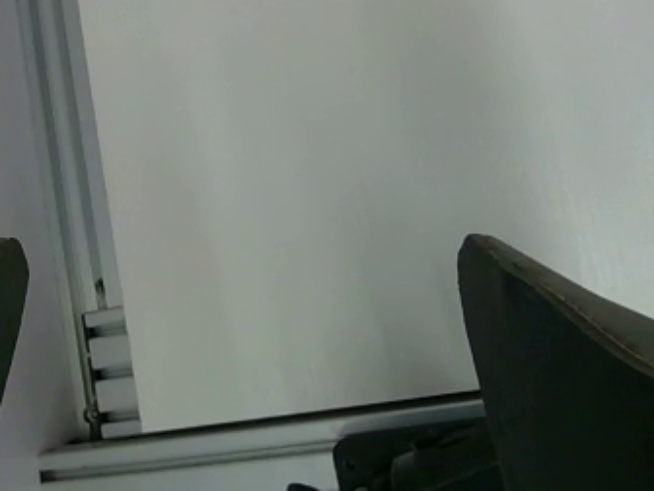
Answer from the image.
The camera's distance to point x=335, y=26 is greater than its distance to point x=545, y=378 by 365 millimetres.
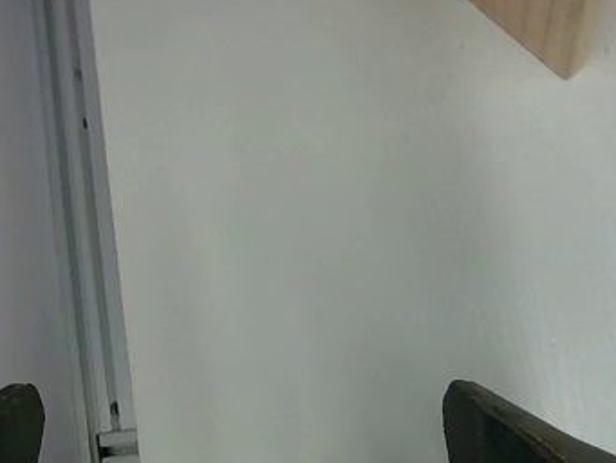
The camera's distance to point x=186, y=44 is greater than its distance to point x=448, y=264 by 80 millimetres.
